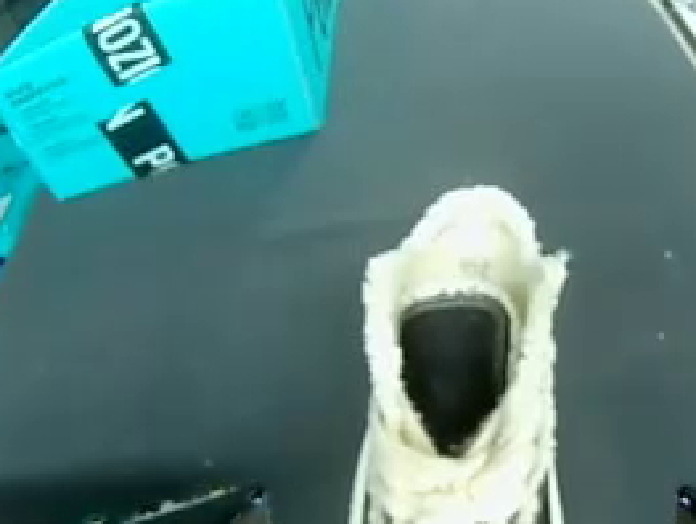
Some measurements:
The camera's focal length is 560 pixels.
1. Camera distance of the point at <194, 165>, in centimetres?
Roughly 48.6 centimetres from the viewpoint.
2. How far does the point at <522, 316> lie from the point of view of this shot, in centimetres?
23.0 centimetres, roughly.
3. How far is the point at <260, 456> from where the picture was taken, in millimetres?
Around 299 millimetres.
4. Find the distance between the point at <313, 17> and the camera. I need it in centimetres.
47.4 centimetres or so.
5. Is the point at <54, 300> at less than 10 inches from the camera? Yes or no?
No
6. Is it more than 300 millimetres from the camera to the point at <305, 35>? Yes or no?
Yes
